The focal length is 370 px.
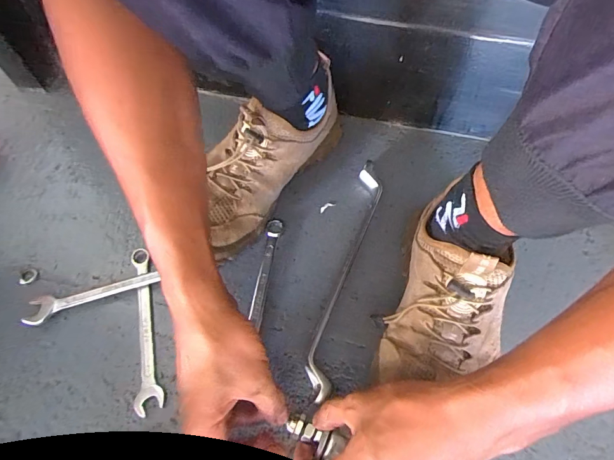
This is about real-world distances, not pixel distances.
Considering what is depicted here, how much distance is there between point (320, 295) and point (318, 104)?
20.9 centimetres

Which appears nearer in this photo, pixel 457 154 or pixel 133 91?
pixel 133 91

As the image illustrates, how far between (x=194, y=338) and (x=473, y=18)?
420mm

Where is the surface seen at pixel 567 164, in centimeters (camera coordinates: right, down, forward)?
(12.2, -3.1, 17.5)

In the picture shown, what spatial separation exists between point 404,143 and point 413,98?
61 mm

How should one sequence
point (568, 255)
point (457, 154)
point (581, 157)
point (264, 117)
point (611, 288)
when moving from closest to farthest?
point (581, 157) < point (611, 288) < point (264, 117) < point (568, 255) < point (457, 154)

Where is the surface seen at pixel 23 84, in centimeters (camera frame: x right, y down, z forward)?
(-41.0, -21.0, 54.0)

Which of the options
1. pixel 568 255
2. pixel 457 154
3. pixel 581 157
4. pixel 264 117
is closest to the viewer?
pixel 581 157

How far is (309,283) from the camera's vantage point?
428 millimetres

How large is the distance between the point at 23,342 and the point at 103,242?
0.127m

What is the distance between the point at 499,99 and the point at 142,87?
1.363 ft

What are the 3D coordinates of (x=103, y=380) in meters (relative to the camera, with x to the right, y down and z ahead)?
(-0.202, 0.150, 0.370)

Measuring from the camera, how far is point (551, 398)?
0.675 ft

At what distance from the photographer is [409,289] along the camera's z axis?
35.9 centimetres

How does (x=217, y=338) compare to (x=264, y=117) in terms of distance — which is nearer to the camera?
(x=217, y=338)

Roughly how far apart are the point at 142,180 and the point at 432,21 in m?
0.355

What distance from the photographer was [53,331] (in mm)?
384

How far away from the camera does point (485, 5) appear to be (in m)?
0.382

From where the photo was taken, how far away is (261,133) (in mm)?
401

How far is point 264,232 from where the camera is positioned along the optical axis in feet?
1.480

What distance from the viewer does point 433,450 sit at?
0.779 feet

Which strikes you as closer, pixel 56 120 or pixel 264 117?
pixel 264 117

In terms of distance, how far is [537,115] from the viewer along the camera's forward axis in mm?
173
